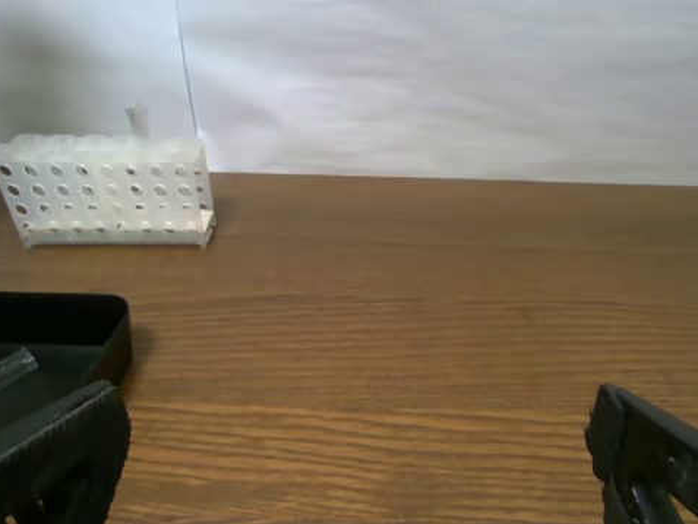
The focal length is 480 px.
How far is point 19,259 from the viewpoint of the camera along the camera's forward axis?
17.61 inches

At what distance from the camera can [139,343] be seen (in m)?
0.354

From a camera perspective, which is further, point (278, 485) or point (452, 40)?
point (452, 40)

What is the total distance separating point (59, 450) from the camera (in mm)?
76

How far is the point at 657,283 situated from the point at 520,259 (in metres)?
0.123

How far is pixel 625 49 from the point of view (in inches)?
20.87

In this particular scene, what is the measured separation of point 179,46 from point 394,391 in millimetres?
464

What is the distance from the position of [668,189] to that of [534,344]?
39.8 centimetres

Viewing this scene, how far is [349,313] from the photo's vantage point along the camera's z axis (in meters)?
0.387

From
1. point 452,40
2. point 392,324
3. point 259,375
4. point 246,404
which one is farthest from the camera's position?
point 452,40

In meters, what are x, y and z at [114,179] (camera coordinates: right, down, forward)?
(-0.212, -0.075, 0.437)

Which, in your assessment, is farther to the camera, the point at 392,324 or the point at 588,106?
the point at 588,106

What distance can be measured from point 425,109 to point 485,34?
0.103m

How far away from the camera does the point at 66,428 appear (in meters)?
0.080

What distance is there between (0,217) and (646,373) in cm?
62.4

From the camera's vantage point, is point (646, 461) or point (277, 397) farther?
point (277, 397)

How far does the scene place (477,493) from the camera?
0.257 m

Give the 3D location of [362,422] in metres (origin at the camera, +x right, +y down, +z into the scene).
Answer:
(0.008, 0.100, 0.296)

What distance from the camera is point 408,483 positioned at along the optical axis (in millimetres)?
261

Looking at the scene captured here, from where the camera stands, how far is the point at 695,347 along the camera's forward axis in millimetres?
357

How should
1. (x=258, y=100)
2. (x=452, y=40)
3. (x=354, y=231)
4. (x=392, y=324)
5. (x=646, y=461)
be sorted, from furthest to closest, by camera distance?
(x=258, y=100), (x=452, y=40), (x=354, y=231), (x=392, y=324), (x=646, y=461)

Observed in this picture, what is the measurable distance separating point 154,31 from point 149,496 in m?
0.494

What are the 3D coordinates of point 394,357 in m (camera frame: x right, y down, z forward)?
(0.033, 0.070, 0.345)
